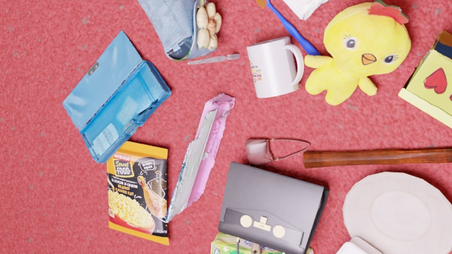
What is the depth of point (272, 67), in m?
0.896
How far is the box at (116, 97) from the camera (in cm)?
113.4
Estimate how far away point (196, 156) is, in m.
1.006
